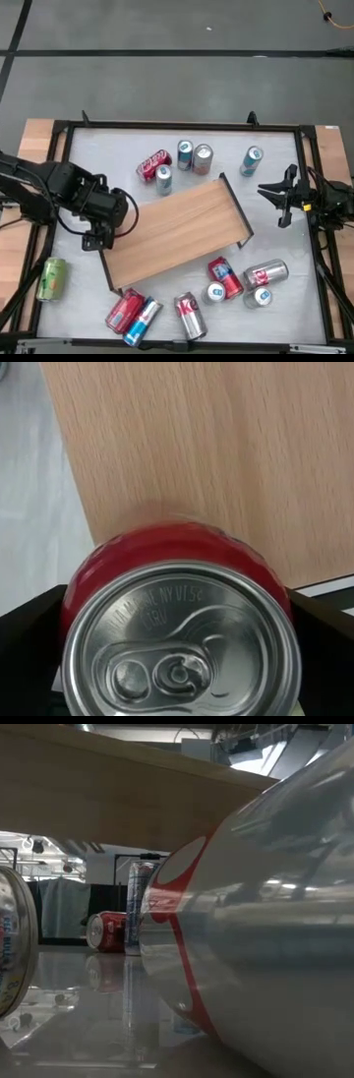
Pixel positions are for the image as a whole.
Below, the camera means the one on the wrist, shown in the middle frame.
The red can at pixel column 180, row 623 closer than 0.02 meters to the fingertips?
nope
